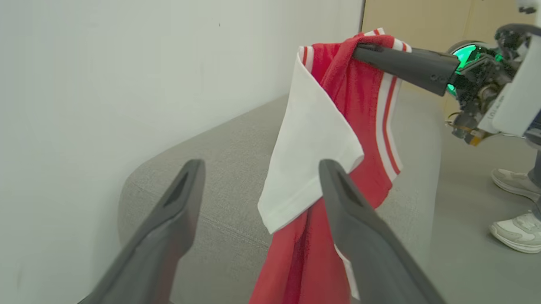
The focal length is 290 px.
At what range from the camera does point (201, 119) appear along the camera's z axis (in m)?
0.748

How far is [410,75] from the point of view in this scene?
20.8 cm

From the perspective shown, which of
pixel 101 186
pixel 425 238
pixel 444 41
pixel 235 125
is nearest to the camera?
pixel 425 238

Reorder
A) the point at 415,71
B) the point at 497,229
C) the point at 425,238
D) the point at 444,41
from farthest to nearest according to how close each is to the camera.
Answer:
the point at 444,41 → the point at 497,229 → the point at 425,238 → the point at 415,71

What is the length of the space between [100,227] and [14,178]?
20.3 centimetres

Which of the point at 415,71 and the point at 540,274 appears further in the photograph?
the point at 540,274

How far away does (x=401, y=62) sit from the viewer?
0.683 ft

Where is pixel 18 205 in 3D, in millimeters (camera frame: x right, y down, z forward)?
(-404, 87, 455)

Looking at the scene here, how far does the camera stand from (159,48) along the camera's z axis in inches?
22.66

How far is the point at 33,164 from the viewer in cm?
45.4

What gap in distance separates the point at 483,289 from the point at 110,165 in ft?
2.988

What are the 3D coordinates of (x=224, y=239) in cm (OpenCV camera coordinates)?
(-6.5, 12.5, 42.3)

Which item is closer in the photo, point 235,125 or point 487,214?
point 235,125

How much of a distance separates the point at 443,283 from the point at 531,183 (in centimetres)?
63.0

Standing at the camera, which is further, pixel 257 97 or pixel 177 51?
pixel 257 97

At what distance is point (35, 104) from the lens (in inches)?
16.85

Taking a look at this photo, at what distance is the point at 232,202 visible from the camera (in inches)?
17.59

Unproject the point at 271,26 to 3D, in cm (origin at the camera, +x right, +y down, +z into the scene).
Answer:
(0.4, -39.3, 87.9)

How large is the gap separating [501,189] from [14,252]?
146.0 centimetres

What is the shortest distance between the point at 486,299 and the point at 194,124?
0.823 metres

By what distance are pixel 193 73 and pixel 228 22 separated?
0.560 feet

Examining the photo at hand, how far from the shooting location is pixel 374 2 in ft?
4.945

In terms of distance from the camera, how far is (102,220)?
0.598 meters
